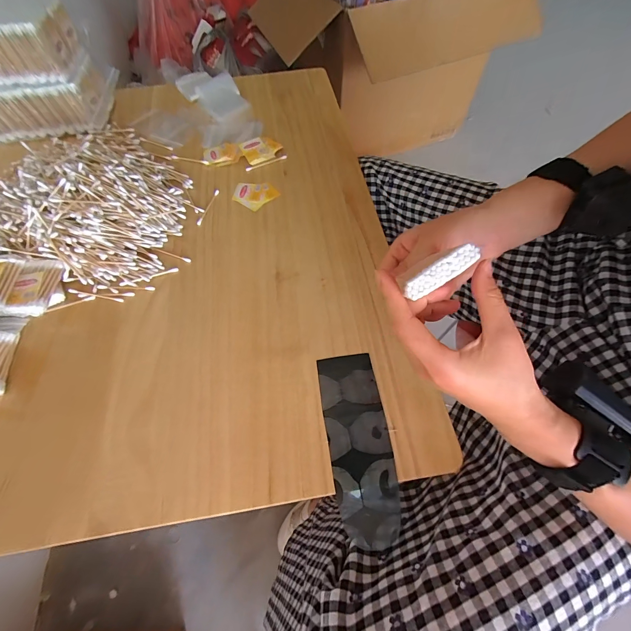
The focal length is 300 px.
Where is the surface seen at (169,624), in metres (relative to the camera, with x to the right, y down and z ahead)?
(-0.294, 0.621, 0.609)

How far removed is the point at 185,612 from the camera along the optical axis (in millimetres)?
626

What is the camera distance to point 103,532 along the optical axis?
0.873 ft

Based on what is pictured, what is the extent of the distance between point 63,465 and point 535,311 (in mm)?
531

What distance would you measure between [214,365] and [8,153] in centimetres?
61.8

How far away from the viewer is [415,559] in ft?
0.834

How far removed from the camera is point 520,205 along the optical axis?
0.267 m

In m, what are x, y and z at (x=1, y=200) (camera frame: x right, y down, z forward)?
(-0.400, -0.147, 0.387)

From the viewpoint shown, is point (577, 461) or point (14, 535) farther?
point (14, 535)

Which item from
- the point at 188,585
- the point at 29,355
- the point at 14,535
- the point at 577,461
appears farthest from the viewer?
the point at 188,585

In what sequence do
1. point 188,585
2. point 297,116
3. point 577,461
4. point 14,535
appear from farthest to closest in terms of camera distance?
point 188,585, point 297,116, point 14,535, point 577,461

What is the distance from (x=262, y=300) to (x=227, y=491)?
20.9 cm

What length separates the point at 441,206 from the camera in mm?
444

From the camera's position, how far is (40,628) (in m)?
0.605

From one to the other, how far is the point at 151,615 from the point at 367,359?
734mm

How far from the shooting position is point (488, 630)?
20.8 centimetres

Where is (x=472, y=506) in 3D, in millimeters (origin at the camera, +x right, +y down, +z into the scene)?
(145, 177, 280)

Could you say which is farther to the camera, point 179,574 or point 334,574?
point 179,574

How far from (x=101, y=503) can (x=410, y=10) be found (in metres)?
1.468

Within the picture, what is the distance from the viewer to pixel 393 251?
1.004 ft

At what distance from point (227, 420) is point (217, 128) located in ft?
1.730

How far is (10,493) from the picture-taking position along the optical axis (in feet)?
0.940

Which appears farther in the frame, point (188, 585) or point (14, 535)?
point (188, 585)
